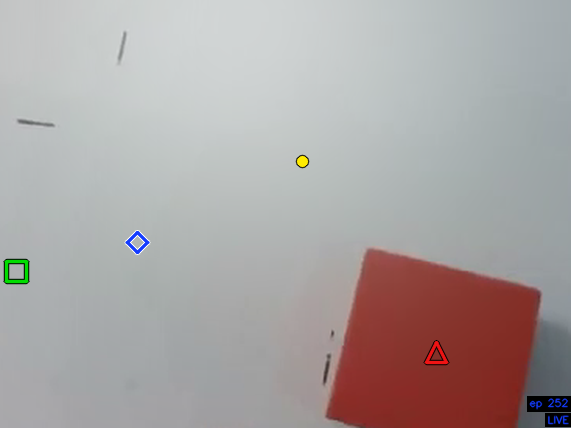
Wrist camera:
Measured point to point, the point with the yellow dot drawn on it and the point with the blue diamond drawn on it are 64 millimeters apart.
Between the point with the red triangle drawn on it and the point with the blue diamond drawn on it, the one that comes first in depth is the point with the red triangle drawn on it.
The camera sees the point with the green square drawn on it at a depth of 328 millimeters.
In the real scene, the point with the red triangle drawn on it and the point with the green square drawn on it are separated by 153 millimeters, point to point.
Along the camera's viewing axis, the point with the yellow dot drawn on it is 329 millimeters out.
